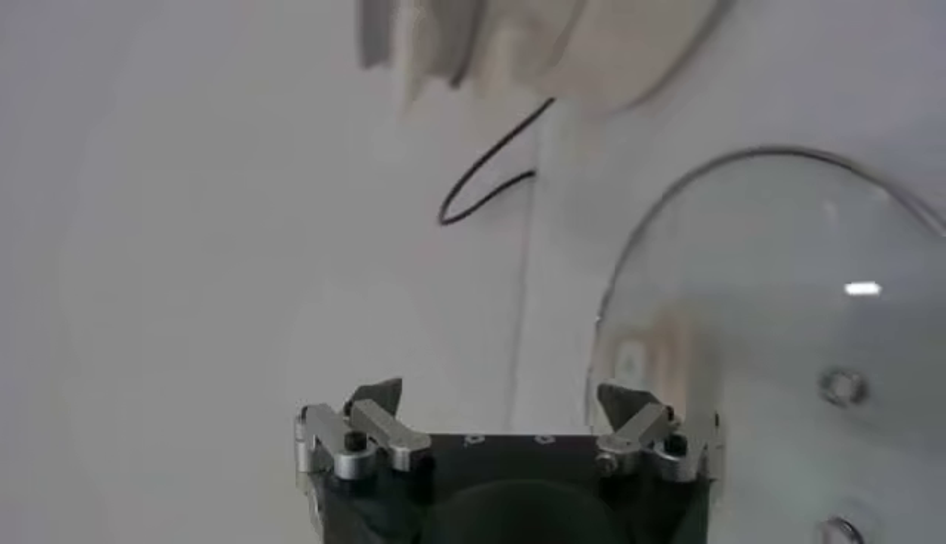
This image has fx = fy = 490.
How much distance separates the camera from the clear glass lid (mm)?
Close to 223 millimeters.
